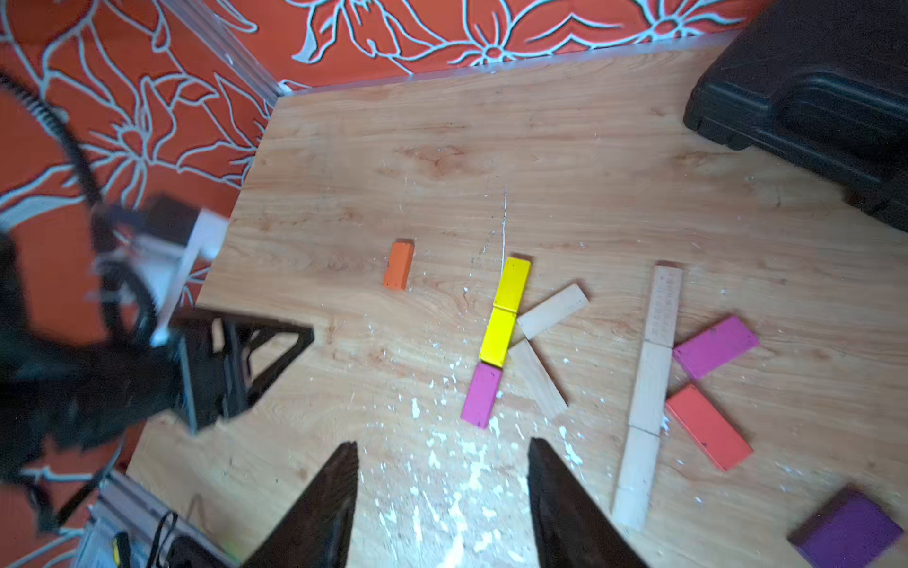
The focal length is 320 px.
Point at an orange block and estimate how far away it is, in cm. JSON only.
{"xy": [711, 430], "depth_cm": 27.4}
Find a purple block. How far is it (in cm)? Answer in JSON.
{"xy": [726, 340], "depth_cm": 28.9}
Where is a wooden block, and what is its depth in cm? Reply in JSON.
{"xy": [525, 361], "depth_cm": 34.5}
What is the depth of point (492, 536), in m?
0.320
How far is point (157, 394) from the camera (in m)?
0.212
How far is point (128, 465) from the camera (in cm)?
53.6
